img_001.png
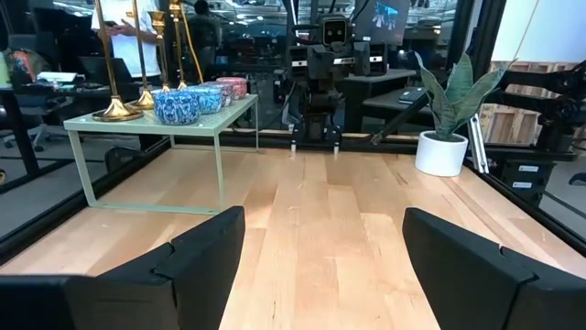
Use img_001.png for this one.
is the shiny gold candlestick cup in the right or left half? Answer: left
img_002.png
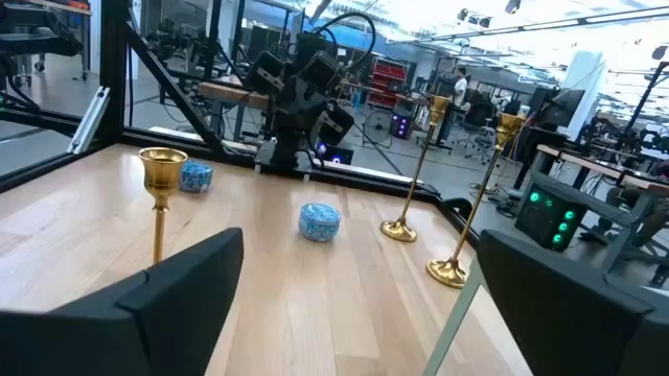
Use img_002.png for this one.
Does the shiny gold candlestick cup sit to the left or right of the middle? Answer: left
